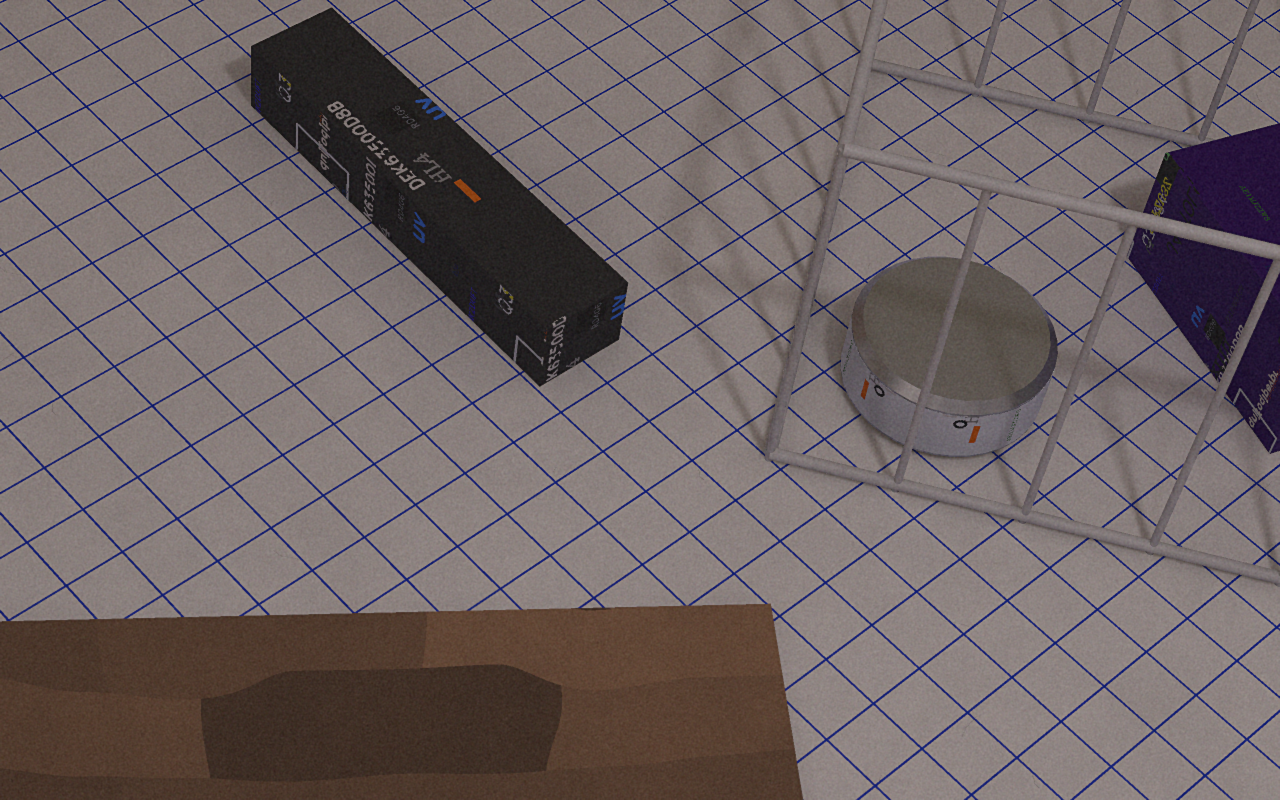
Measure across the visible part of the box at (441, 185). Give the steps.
Actual size ~ 5.5 cm
Opposite edges: (389, 239), (480, 146)
Apparent size = sqrt((480 - 389)**2 + (239 - 146)**2) = 130 px
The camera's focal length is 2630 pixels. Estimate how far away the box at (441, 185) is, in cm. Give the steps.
Depth = focal length * actual size / apparent size = 2630 * 5.5 / 130 = 111.3 cm
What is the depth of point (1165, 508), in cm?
102.7
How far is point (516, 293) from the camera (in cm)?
104.9
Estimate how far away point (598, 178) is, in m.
1.147
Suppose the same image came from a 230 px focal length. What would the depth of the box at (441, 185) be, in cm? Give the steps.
Depth = focal length * actual size / apparent size = 230 * 5.5 / 130 = 9.7 cm
